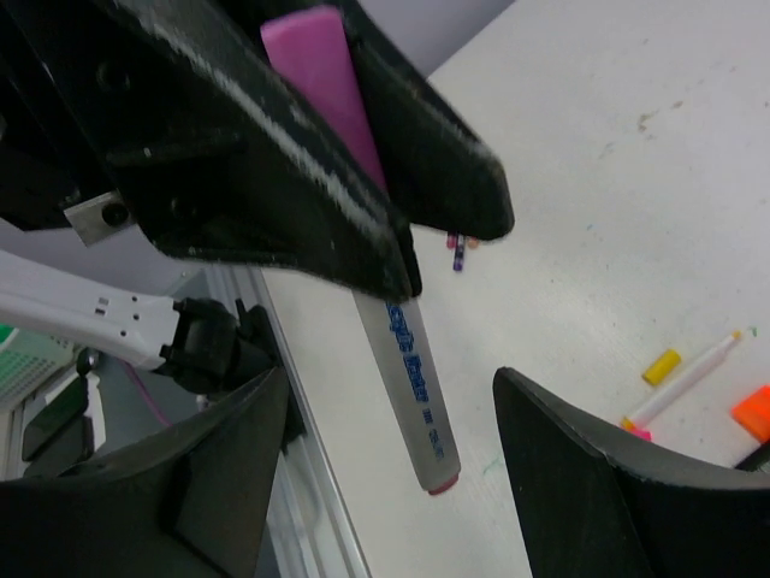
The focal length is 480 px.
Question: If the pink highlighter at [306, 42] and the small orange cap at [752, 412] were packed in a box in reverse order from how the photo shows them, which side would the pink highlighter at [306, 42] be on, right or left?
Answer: right

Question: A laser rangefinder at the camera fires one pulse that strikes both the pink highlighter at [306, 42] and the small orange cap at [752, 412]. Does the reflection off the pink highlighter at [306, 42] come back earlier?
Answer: yes

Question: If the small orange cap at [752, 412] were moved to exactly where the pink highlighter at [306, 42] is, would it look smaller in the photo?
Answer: no

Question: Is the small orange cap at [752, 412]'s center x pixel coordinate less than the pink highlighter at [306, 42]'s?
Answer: no

